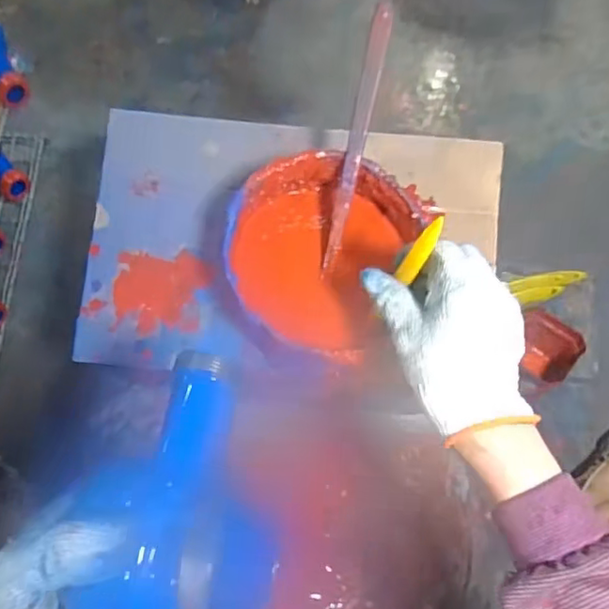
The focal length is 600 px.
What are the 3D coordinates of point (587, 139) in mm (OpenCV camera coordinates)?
(434, -248, 962)

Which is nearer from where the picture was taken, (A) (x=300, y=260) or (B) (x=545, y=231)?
(A) (x=300, y=260)

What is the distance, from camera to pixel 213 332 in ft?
1.818

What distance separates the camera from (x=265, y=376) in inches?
22.02

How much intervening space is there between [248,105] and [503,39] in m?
0.434

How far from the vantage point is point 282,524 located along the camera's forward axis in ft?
2.250

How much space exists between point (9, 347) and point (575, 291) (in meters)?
0.776

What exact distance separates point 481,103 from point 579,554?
829 mm

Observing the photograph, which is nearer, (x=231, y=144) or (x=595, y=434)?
(x=231, y=144)

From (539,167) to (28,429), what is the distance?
2.702 feet

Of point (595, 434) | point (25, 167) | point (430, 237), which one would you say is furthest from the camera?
point (25, 167)

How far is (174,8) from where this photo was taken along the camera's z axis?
1040mm

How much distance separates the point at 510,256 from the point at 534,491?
2.057 ft

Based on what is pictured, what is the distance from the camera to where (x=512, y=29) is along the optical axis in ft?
3.429

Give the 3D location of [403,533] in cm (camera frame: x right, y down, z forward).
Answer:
(11.5, 26.7, 67.1)

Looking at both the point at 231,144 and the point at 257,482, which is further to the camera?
the point at 257,482

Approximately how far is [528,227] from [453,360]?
24.11 inches

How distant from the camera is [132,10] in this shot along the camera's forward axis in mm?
1034

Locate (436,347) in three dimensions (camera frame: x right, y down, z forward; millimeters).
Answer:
(82, 28, 373)

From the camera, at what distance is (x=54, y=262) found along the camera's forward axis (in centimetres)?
85.4

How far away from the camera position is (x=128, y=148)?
1.908 feet

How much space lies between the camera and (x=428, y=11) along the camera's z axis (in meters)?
1.014

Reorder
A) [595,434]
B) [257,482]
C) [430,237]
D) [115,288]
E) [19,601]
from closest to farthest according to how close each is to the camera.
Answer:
1. [19,601]
2. [430,237]
3. [115,288]
4. [257,482]
5. [595,434]
